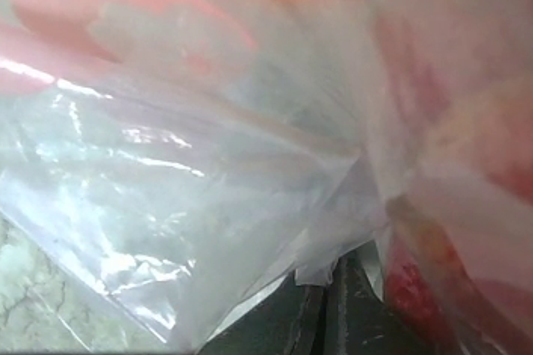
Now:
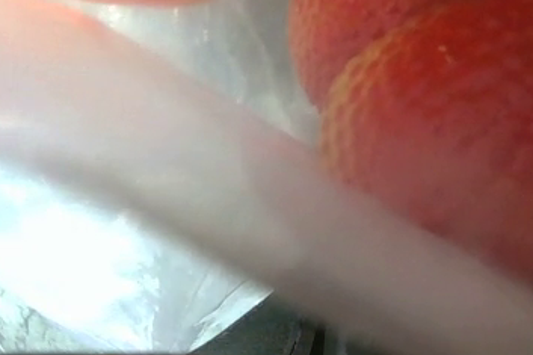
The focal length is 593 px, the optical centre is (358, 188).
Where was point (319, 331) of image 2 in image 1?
on the gripper
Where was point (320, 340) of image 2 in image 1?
on the gripper
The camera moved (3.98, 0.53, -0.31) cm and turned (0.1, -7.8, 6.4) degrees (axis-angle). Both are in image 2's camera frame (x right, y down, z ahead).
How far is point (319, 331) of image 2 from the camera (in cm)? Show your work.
In image 1: it moves with the camera, so can't triangulate
Estimated depth ≈ 9.1 cm
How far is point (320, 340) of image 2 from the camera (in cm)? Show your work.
In image 1: it moves with the camera, so can't triangulate
Estimated depth ≈ 8.7 cm
